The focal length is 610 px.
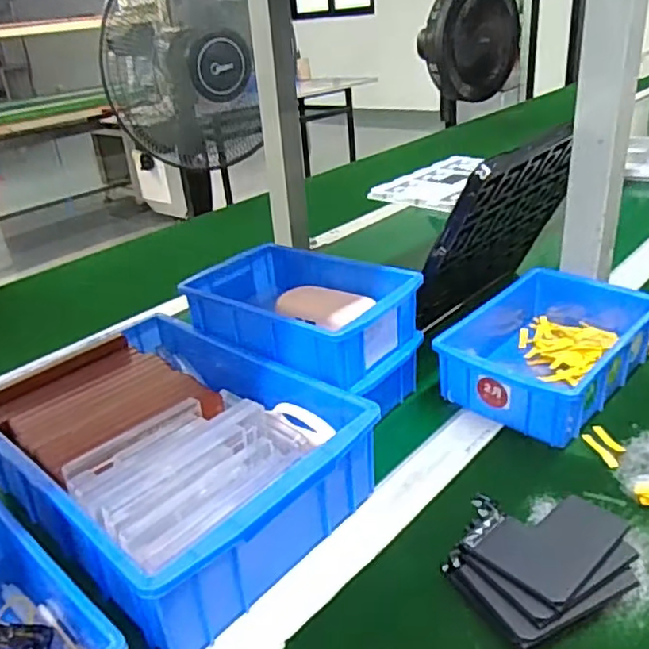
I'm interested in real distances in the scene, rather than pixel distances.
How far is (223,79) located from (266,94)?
1.325 feet

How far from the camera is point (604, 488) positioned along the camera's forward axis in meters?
0.474

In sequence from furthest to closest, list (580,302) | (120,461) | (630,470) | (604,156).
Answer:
1. (580,302)
2. (604,156)
3. (630,470)
4. (120,461)

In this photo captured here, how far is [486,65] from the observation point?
171.2 cm

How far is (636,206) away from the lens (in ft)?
3.451

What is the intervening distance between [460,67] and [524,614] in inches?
61.93

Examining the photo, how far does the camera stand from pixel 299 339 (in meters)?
0.497

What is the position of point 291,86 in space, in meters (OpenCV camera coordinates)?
(-0.045, -0.322, 0.822)

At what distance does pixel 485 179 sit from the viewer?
19.81 inches

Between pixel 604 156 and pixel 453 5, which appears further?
pixel 453 5

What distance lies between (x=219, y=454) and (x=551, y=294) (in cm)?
41.7

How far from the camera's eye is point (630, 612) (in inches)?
15.08

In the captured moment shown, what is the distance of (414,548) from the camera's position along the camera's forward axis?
0.435m

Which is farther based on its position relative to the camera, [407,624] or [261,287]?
[261,287]

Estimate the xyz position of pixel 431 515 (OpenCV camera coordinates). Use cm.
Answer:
(7.9, 14.1, 46.3)

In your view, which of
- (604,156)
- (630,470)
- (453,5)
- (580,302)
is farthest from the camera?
(453,5)

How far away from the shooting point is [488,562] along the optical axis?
394mm

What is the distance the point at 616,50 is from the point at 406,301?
283 millimetres

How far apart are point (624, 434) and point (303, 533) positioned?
0.288 metres

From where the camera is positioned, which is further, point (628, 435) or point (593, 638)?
point (628, 435)

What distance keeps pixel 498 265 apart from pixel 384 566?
433 millimetres

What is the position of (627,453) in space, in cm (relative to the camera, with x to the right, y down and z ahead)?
(24.2, 10.3, 50.4)

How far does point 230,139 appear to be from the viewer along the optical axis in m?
2.540
